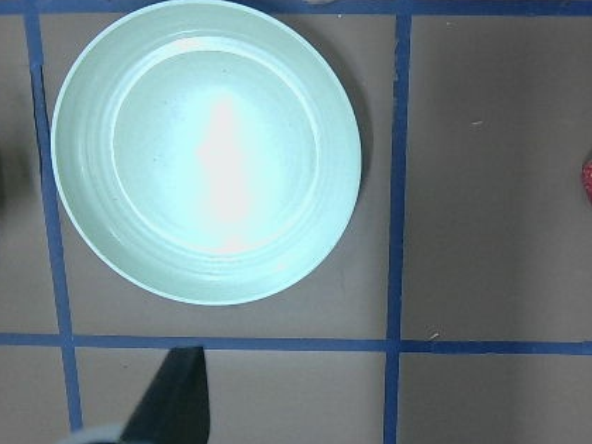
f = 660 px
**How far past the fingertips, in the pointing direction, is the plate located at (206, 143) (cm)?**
28.3 centimetres or so.

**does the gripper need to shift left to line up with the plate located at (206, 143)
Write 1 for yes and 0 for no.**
1

